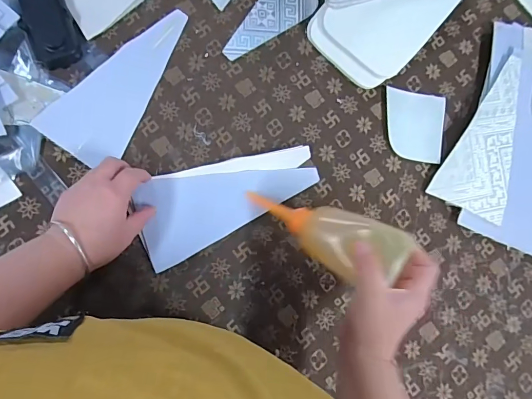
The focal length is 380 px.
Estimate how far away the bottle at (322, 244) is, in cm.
42.2
